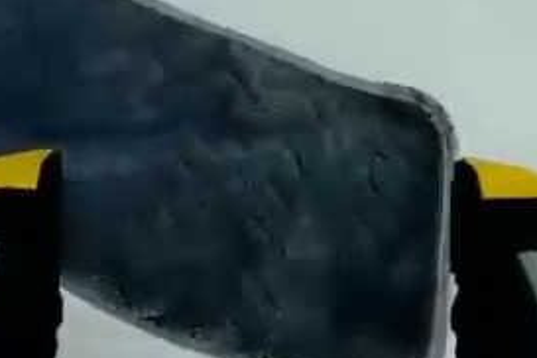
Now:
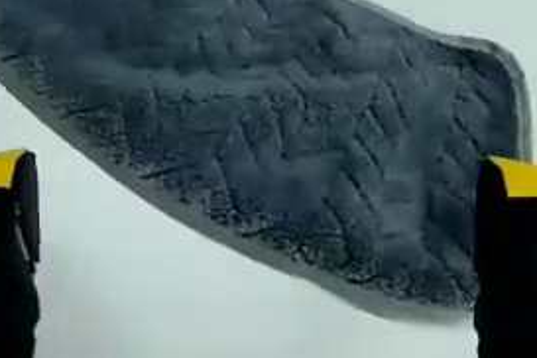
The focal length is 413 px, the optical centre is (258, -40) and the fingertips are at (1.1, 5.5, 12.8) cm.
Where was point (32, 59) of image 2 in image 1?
out of view
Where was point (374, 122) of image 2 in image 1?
[274, 195]
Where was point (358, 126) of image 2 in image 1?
[256, 201]
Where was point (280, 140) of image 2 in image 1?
[167, 223]
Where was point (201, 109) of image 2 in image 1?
[88, 188]
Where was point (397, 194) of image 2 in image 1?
[300, 274]
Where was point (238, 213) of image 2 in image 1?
[128, 301]
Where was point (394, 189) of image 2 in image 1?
[296, 269]
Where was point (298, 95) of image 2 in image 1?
[186, 170]
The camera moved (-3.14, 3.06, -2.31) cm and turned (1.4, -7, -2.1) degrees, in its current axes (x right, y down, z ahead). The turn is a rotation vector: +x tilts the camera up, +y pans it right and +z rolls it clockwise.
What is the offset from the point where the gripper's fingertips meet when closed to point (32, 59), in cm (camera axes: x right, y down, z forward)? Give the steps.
Match in image 1: out of view, so can't triangulate
Depth ≈ 17.9 cm
Right of the camera ≈ -11.3 cm
Down from the camera ≈ 4.9 cm
From the fingertips = (right, down, depth) − fingertips = (-11.3, 4.9, 17.9) − (1.1, 5.5, 12.8) = (-12.4, -0.6, 5.1) cm
Is that point where the fingertips would close? no
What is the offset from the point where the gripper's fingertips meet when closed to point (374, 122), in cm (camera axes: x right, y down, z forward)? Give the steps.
Match in image 1: (274, 195)
Lens distortion: too large to triangulate
Depth ≈ 17.4 cm
Right of the camera ≈ 5.3 cm
Down from the camera ≈ 7.4 cm
From the fingertips = (right, down, depth) − fingertips = (5.3, 7.4, 17.4) − (1.1, 5.5, 12.8) = (4.2, 1.9, 4.6) cm
Is that point where the fingertips would close? no
